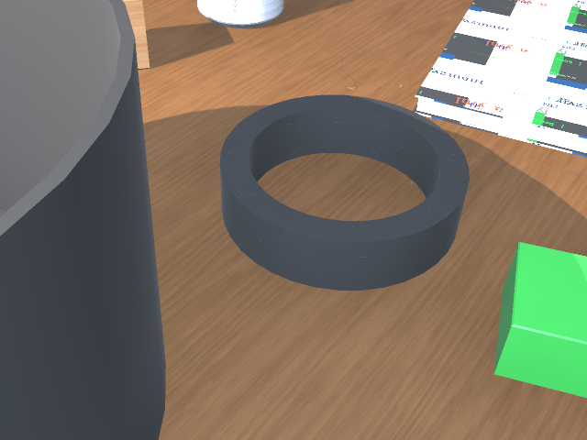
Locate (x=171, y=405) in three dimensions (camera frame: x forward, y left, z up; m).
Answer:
(0.216, 0.038, -0.057)

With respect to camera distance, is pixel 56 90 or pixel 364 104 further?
pixel 364 104

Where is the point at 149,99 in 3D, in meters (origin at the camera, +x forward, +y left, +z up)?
(0.352, 0.073, 0.061)

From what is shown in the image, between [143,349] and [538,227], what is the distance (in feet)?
0.591

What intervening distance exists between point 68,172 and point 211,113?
23.3cm

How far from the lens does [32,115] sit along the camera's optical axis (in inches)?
9.43

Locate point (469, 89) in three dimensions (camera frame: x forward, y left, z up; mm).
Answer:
(349, -88, 65)

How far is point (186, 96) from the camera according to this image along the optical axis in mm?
355

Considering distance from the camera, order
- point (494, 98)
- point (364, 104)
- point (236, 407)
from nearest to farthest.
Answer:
1. point (236, 407)
2. point (364, 104)
3. point (494, 98)

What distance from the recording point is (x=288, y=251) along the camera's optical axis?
25.0 cm

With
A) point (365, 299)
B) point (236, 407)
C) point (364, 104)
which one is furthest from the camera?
point (364, 104)

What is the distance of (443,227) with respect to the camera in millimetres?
255

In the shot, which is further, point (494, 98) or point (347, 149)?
point (494, 98)

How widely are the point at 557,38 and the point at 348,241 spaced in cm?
23.1

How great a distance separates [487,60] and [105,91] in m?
0.240

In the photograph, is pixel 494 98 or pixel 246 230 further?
pixel 494 98

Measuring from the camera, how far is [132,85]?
0.143 metres

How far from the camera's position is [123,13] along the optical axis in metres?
0.162

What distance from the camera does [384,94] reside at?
0.363 meters

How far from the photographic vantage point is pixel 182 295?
25.1 cm

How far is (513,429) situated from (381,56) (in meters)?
0.241

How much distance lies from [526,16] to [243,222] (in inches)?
10.03

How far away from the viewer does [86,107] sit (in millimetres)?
216
